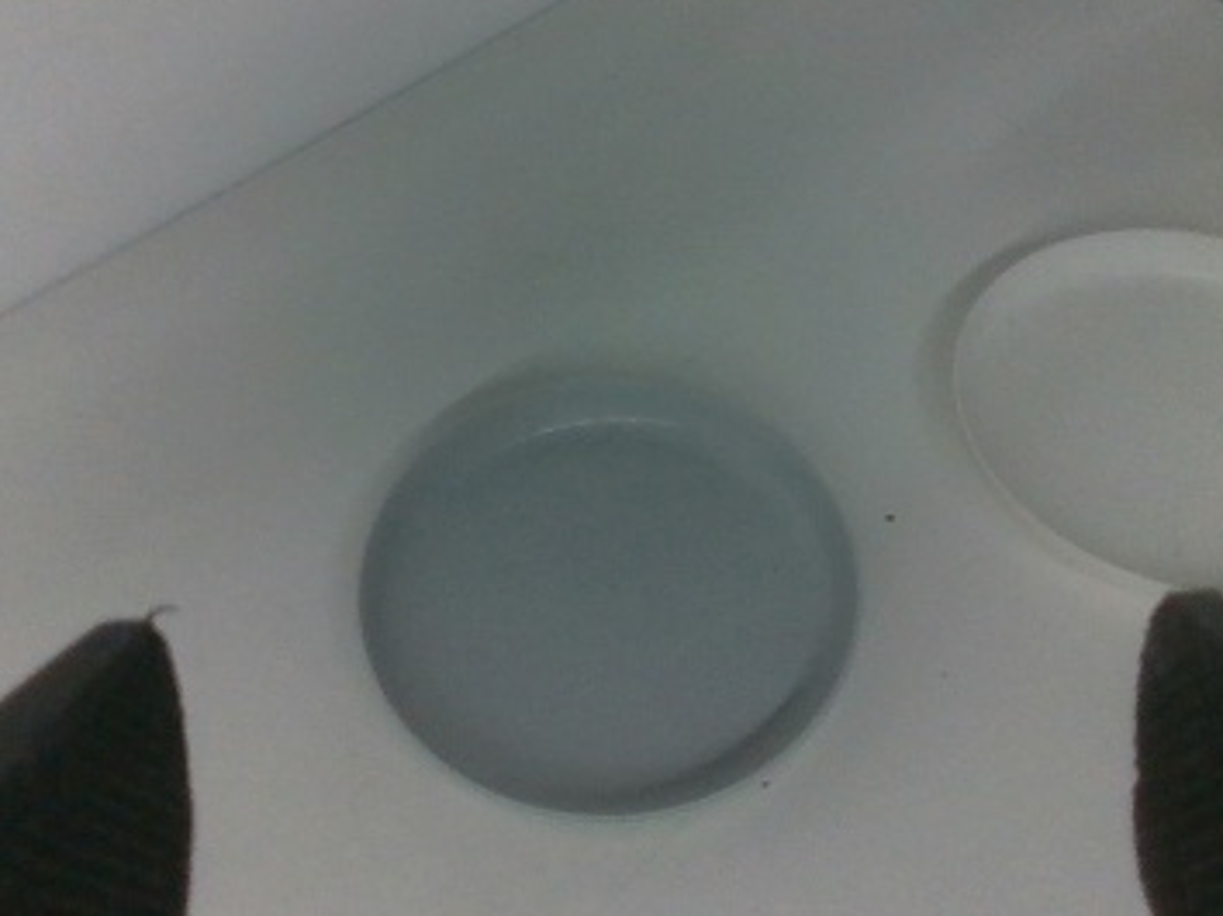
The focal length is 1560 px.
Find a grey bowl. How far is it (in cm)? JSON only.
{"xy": [609, 596], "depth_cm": 59.3}
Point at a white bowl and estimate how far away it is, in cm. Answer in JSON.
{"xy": [1186, 402], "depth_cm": 63.7}
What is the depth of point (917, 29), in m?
0.804
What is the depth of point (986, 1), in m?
0.813
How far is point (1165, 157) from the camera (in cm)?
73.4
